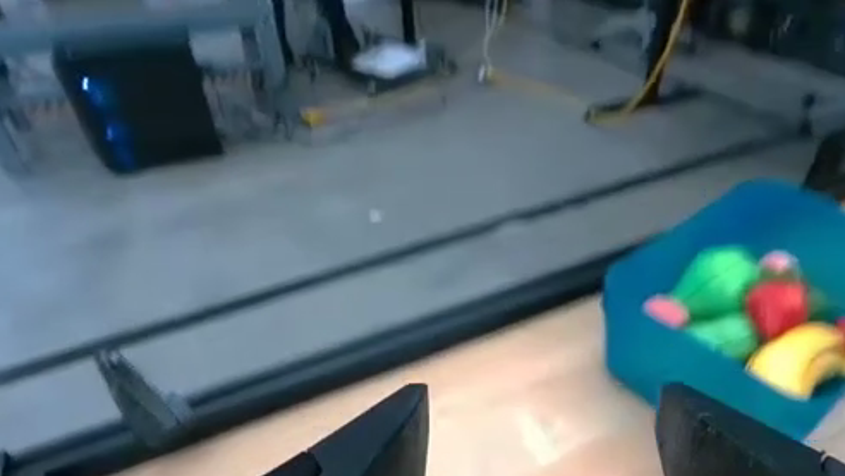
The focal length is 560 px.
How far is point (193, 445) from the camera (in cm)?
29.0
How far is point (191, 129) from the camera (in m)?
2.40
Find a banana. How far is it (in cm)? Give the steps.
Location: (804, 358)
Opposite edges: (785, 332), (814, 387)
Size in the image = √((814 − 785)² + (387 − 332)²) = 62 px
Real size ≈ 3.3 cm
Distance = focal length × real size ÷ size in the image = 560 × 3.3 ÷ 62 = 29.8 cm
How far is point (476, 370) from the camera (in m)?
0.34
